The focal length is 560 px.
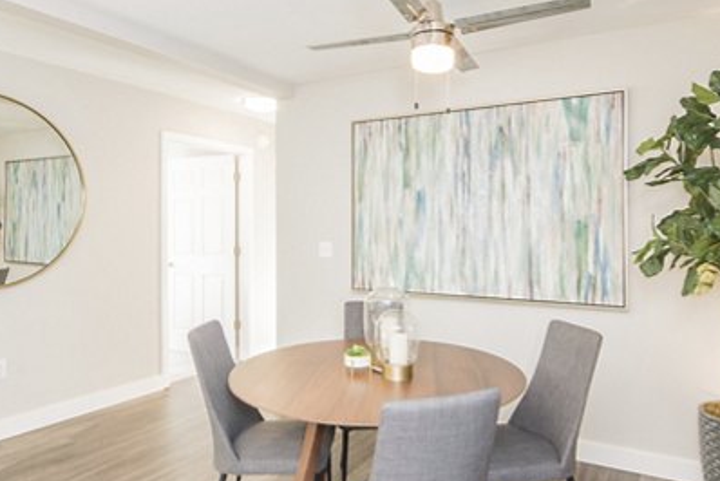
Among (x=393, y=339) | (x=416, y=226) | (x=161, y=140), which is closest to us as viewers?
(x=393, y=339)

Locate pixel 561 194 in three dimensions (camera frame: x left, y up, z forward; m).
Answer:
(-1.15, 0.25, 3.34)

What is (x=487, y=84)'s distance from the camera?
11.8ft

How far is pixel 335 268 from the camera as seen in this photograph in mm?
4141

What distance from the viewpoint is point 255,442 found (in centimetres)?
216

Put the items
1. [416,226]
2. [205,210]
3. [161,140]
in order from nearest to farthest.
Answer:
[416,226]
[161,140]
[205,210]

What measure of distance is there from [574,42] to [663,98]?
583 mm

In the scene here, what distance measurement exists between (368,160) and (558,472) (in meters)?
2.47

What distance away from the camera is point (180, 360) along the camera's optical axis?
17.8 feet

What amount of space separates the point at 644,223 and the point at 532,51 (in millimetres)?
1191

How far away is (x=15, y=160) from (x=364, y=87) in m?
2.36

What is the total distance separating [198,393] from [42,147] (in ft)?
7.11

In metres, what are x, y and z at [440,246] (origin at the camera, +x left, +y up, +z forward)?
(-0.51, -0.05, 3.69)

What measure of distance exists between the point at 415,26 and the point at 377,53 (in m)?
1.38

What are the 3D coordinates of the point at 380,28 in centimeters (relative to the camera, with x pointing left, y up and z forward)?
(-10, 115, 320)

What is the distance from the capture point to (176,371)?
16.6 feet

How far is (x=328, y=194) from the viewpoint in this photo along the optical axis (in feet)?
13.7

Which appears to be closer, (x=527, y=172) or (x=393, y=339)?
(x=393, y=339)

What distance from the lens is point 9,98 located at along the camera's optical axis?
3.51m

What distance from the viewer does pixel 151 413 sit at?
3.94 metres

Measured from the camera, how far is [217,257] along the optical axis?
542cm

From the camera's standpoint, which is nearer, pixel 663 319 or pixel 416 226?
pixel 663 319
